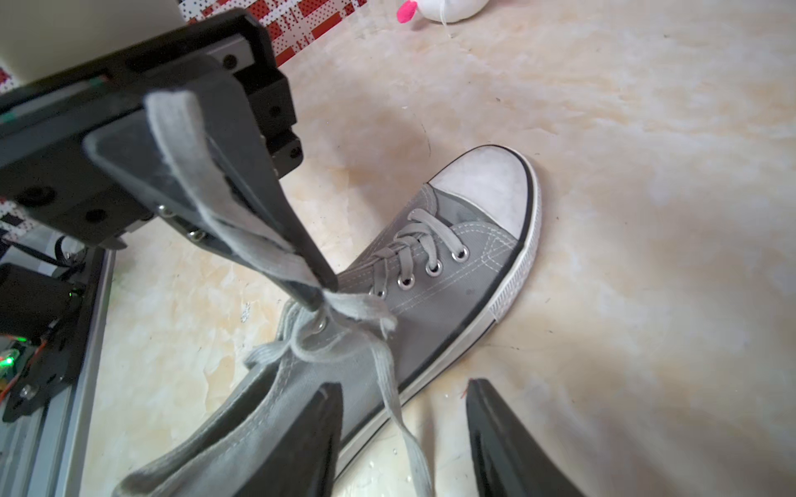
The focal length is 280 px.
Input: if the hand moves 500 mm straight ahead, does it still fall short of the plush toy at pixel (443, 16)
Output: No
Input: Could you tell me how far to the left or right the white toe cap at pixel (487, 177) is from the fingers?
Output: 53 mm to the right
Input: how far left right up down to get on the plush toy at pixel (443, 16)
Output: 50 mm to the right / 169 mm up
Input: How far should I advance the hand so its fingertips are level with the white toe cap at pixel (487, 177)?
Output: Roughly 111 mm
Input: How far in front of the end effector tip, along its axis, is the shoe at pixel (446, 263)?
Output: Roughly 69 mm
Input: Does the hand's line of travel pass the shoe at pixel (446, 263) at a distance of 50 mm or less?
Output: Yes
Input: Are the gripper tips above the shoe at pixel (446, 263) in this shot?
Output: No
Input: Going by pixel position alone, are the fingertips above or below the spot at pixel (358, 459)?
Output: Above
